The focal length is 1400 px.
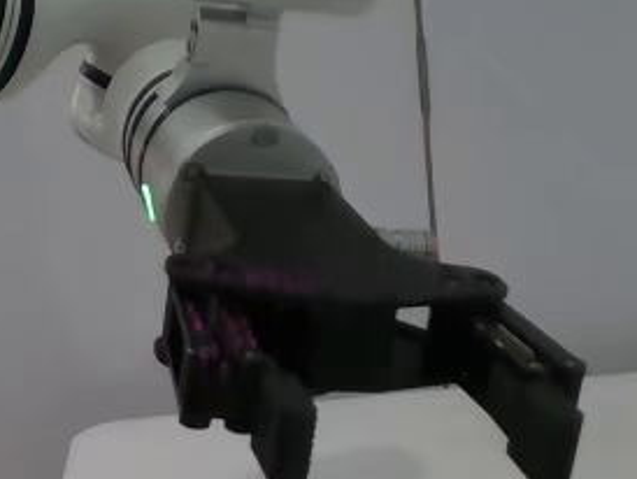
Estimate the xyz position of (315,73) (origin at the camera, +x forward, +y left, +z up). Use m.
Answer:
(0.792, 0.002, 0.094)

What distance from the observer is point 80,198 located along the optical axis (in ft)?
2.646

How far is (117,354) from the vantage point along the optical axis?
2.731ft

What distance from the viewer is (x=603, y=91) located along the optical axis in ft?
2.639

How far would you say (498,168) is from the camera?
812mm

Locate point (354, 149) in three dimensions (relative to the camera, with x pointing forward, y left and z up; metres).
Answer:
(0.805, -0.021, 0.051)

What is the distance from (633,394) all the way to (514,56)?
0.648 ft

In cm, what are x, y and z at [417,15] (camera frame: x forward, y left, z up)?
(78.6, -5.5, 12.5)

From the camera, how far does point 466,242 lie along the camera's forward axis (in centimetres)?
82.3

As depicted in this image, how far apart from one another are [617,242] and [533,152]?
0.237 ft

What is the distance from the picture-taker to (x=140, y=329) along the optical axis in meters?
0.829

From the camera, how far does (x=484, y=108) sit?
80.3 cm

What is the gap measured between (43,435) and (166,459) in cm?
11.8

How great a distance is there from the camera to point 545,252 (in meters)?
0.827

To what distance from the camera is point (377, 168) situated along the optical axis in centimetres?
80.9

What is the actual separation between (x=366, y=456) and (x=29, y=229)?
0.235m

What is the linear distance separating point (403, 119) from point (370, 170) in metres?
0.035
